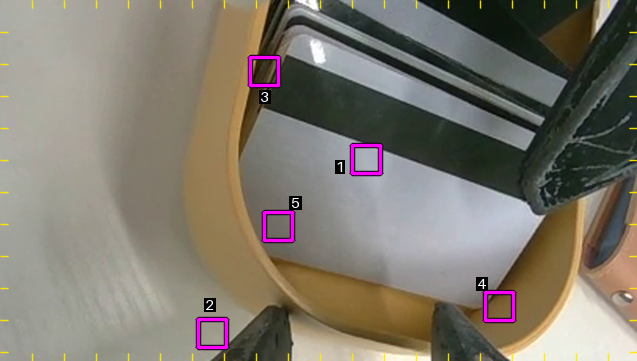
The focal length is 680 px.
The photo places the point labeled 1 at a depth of 16 cm.
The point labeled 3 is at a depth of 15 cm.
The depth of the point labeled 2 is 17 cm.
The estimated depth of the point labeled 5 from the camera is 16 cm.
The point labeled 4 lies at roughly 18 cm from the camera.
